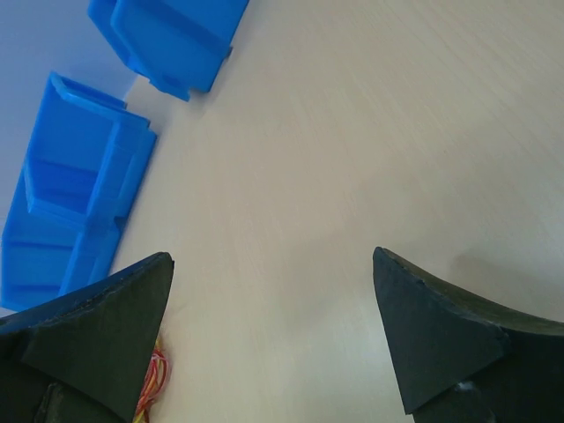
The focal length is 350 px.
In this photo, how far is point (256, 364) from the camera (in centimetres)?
25.4

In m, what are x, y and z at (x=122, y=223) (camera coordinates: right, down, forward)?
(-0.229, 0.013, 0.491)

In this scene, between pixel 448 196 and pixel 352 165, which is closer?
pixel 448 196

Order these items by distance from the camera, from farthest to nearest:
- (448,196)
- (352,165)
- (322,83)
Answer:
(322,83) → (352,165) → (448,196)

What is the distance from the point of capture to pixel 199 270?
0.333 metres

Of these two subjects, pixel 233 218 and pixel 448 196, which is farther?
pixel 233 218

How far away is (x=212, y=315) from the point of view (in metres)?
0.304

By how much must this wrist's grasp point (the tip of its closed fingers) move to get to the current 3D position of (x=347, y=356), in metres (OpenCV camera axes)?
(0.042, 0.064, 0.053)

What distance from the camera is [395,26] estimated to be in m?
0.224

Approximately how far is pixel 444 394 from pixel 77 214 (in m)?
0.480

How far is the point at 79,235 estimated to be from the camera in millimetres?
454

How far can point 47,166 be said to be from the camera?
57.9 cm

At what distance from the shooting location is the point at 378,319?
7.58 inches

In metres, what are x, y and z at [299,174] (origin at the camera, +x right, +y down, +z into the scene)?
(0.012, -0.029, 0.260)

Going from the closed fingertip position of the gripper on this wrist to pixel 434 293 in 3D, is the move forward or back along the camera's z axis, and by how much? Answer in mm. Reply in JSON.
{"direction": "back", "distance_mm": 54}

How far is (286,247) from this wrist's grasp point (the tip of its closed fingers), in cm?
10.6

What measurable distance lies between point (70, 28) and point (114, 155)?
9.22 inches

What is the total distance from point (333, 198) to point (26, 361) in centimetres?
19.0

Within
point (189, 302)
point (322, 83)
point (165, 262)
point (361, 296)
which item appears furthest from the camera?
point (189, 302)

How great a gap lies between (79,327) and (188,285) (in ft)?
0.878

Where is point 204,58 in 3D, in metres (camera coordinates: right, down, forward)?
(-0.083, -0.162, 0.361)

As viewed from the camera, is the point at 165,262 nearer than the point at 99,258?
Yes

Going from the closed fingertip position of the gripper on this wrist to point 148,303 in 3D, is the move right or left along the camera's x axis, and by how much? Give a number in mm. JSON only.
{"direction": "left", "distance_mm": 43}

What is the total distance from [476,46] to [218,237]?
24.0 cm

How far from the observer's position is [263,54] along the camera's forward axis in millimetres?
327

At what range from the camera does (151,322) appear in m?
0.125

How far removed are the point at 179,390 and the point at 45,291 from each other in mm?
332
